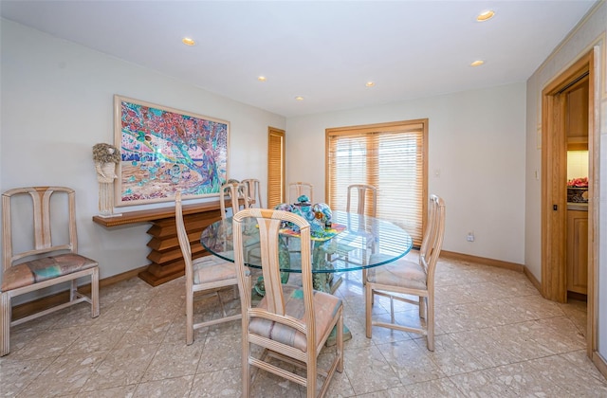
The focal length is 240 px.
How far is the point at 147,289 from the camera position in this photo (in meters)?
2.62

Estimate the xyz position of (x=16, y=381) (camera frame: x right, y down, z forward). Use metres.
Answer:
(-1.74, 1.11, 1.47)

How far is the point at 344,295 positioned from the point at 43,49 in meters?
3.60

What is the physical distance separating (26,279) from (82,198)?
0.92 meters

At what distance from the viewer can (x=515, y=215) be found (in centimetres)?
317

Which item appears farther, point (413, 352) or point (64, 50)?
point (64, 50)

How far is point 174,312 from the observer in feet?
7.26

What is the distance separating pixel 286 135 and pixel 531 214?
401 cm

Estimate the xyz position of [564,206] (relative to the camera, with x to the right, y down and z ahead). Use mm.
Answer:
(2567, 70, 2385)

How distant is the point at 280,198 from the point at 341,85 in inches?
100

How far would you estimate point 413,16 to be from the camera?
1823 mm

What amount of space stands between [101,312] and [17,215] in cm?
108

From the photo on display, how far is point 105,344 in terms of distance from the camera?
1.80 m

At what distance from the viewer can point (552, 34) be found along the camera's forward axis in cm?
205

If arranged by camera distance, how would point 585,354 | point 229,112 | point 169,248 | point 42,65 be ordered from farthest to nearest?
point 229,112 > point 169,248 > point 42,65 > point 585,354

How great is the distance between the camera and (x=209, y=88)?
341 centimetres

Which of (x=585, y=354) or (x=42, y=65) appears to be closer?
(x=585, y=354)

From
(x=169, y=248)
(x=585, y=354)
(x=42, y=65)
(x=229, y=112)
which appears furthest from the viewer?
(x=229, y=112)

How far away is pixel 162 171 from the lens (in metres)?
3.03

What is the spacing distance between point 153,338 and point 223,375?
2.39 feet

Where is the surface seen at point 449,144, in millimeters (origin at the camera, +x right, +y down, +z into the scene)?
(2133, -799, 3557)

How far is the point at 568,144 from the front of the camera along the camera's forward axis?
2.69 metres
